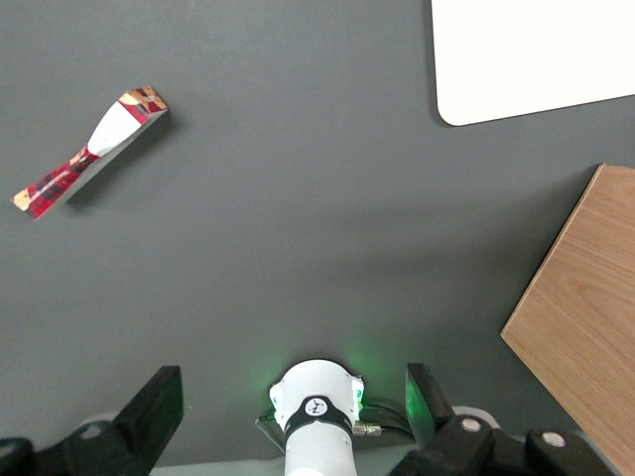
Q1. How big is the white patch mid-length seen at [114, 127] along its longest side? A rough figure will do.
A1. 8 cm

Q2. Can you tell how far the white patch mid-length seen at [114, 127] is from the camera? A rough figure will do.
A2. 50 cm

